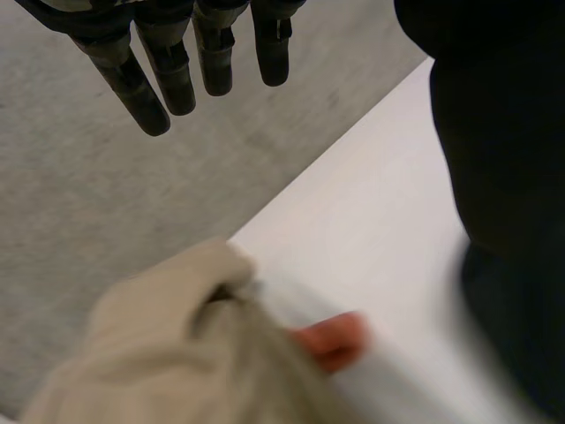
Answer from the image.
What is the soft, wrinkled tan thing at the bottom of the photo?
A piece of beige cloth
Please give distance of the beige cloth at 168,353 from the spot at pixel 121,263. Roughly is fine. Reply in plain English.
The spot at pixel 121,263 lies at a distance from the beige cloth at 168,353 of about 402 mm.
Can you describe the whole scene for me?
Black robotic fingers reach in from the top of the view, and a large dark shape fills the right side. Below them is a flat white surface next to a plain grey area. A crumpled tan fabric lies in the lower part, with a small blurry orange-red object beside it.
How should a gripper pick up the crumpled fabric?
Pinch a raised fold gently and lift slowly so the fabric doesn't slip or snag.
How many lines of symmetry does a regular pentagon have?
A regular pentagon has five lines of symmetry.
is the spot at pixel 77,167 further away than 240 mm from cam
Yes.
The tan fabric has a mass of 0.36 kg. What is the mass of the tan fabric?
0.36 kg
